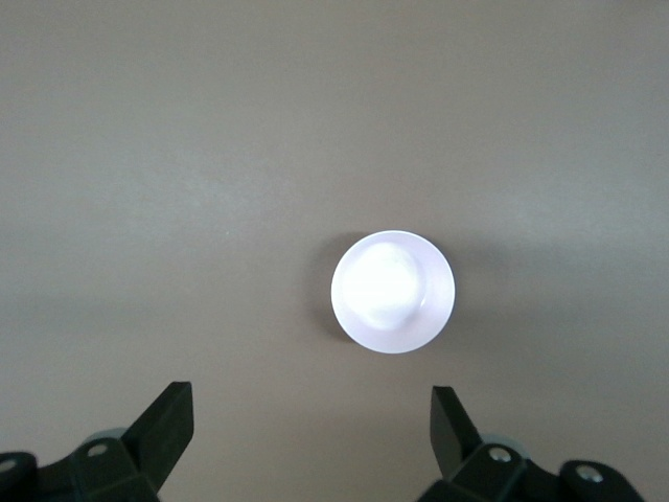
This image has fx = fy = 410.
Relative to the jaws, the side-to-side position of the white bowl @ (393, 284) is 69 millimetres to the right.
The gripper's vertical error to the white bowl @ (393, 284), expressed in its own frame, is 7 millimetres up.
The along-axis distance from the fingertips to the white bowl @ (393, 284) works out to 272 millimetres.
